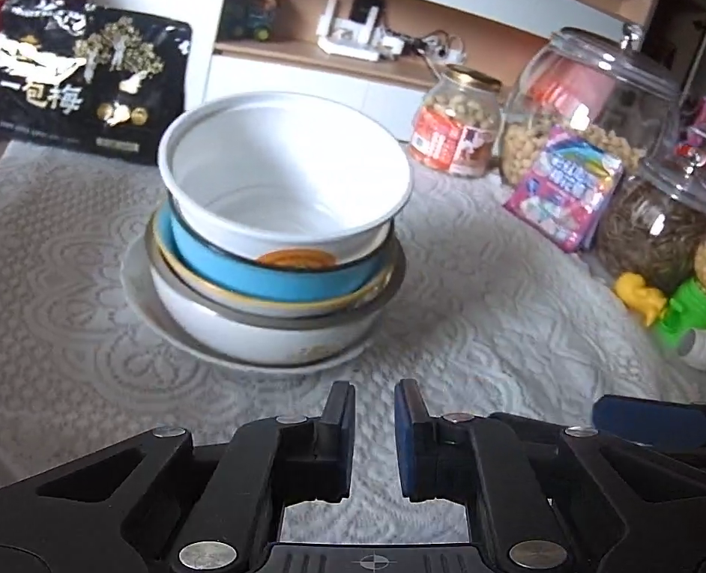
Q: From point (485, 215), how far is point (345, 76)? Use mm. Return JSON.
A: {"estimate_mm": 1410}
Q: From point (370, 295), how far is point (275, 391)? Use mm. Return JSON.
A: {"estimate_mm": 92}
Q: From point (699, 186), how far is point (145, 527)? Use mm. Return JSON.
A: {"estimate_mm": 700}
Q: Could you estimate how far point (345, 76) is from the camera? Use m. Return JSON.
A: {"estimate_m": 1.92}
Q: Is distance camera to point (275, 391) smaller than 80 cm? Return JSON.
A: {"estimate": true}
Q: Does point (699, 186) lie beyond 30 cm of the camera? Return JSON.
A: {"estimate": true}
